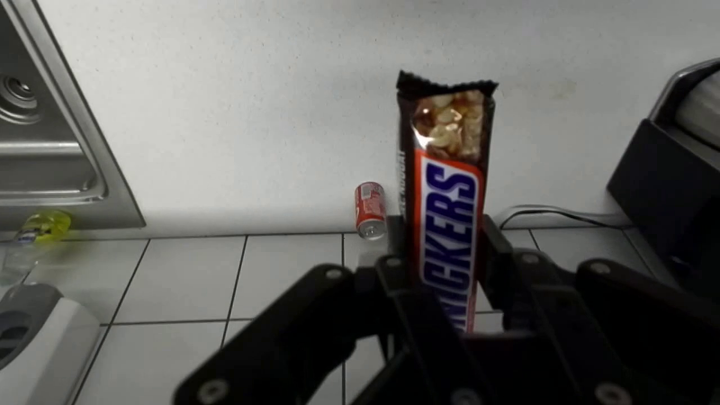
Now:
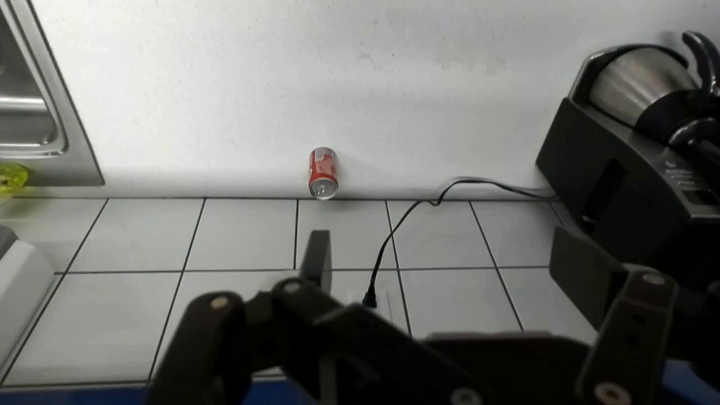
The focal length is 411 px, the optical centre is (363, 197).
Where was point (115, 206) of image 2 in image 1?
[157, 248]
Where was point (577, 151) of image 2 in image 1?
[663, 182]
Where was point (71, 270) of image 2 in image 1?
[116, 321]
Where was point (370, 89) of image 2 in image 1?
hidden
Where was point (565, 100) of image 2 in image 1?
[644, 122]
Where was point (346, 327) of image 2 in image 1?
on the gripper
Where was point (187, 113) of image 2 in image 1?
[226, 154]
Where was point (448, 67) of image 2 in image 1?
[510, 93]
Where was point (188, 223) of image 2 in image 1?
[230, 265]
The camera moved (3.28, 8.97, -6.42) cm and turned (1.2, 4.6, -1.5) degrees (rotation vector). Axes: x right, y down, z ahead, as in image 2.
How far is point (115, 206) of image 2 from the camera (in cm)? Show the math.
Match in image 1: (157, 248)
Lens distortion: small
Corrected for the turn = (157, 248) rotated by (-1.2, -4.6, 1.5) degrees = (112, 253)
Shift in y = 253 - 206 = 47 px
Pixels from centre = 253 - 197 = 56 px
Depth = (focal length * move down - pixels from centre * move ahead) / shift = (411 * 8.97 - 56 * (-6.42)) / 47 = (3686.67 - (-359.52)) / 47 = 4046.19 / 47 = 86.1 cm
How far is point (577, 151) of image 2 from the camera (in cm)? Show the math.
Match in image 1: (663, 182)
Lens distortion: small
Corrected for the turn = (663, 182) rotated by (-1.2, -4.6, 1.5) degrees = (615, 198)
Shift in y = 198 - 151 = 47 px
Pixels from centre = 198 - 197 = 1 px
Depth = (focal length * move down - pixels from centre * move ahead) / shift = (411 * 8.97 - 1 * (-6.42)) / 47 = (3686.67 - (-6.42)) / 47 = 3693.09 / 47 = 78.6 cm
